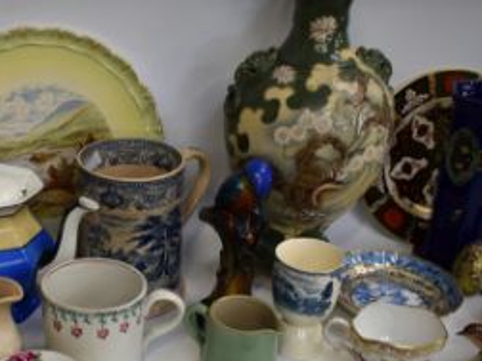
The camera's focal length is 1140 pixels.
In this image, the depth of the ceramic bird figurine at [238, 226] is roughly 4.3ft.
As far as I can tell, the decorative wall plate at [31, 107] is 4.7ft from the camera.
The range from the camera to the tall green vase at [312, 107] is 4.4ft.
The vector from the tall green vase at [312, 107] to the point at [398, 281] has a length of 0.9ft.
